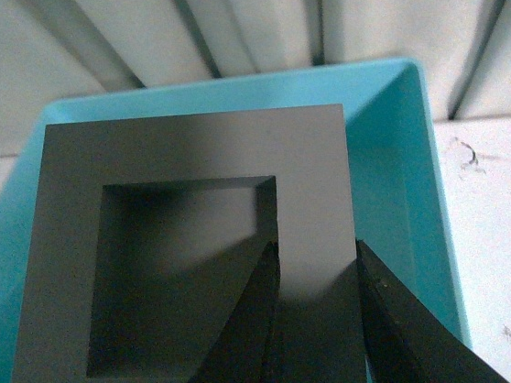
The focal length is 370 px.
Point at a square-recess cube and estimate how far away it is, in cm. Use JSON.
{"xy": [161, 209], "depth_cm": 11.0}
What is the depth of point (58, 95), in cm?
33.2
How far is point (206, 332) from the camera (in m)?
0.100
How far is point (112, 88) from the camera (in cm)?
34.0
